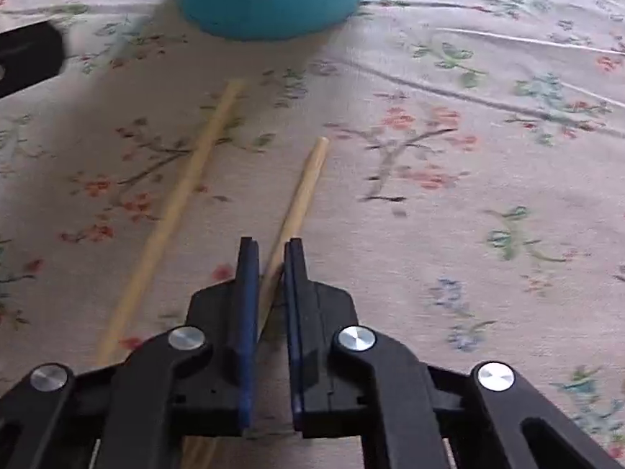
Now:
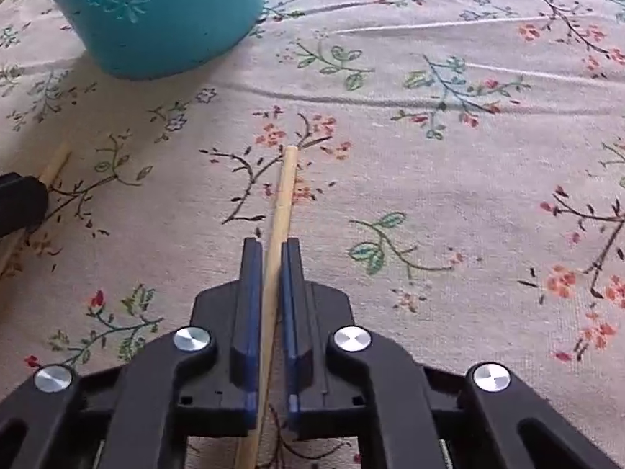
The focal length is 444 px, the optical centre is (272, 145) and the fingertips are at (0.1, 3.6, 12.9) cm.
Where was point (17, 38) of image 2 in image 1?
out of view
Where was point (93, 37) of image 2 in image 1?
out of view
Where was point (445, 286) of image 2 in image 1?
[564, 275]
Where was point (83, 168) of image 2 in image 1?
[183, 125]
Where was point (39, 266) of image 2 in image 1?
[135, 231]
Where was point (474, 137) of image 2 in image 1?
[574, 149]
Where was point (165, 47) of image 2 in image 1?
[286, 10]
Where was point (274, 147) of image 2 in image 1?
[404, 130]
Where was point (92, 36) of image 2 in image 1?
out of view
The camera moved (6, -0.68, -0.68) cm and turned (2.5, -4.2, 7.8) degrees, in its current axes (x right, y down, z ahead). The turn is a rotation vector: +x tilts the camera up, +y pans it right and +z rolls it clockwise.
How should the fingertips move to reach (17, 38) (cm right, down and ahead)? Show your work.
Same point in image 1: out of view, so can't triangulate
Depth ≈ 27.8 cm
Right of the camera ≈ -18.5 cm
Down from the camera ≈ -7.8 cm
From the fingertips = (right, down, depth) - fingertips = (-18.5, -7.8, 27.8) - (0.1, 3.6, 12.9) = (-18.6, -11.4, 14.9) cm
Would the fingertips close on that exact spot? no
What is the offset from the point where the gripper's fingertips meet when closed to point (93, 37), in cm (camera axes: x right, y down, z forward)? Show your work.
Same point in image 1: out of view, so can't triangulate
Depth ≈ 19.4 cm
Right of the camera ≈ -8.4 cm
Down from the camera ≈ -5.1 cm
From the fingertips = (right, down, depth) - fingertips = (-8.4, -5.1, 19.4) - (0.1, 3.6, 12.9) = (-8.5, -8.7, 6.5) cm
Would the fingertips close on that exact spot? no
